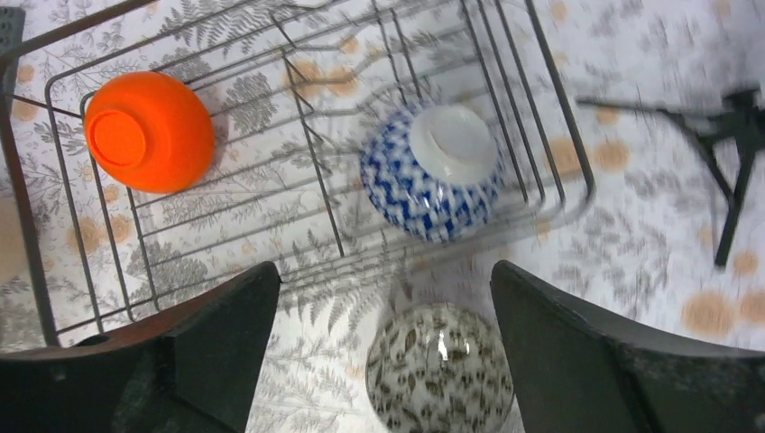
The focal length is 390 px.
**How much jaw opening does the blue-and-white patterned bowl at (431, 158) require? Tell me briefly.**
The blue-and-white patterned bowl at (431, 158) is roughly 0.100 m across.

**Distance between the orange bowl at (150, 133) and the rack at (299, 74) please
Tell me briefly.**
The distance from the orange bowl at (150, 133) to the rack at (299, 74) is 0.149 m.

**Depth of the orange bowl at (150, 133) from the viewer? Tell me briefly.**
Looking through the camera, the orange bowl at (150, 133) is about 0.320 m away.

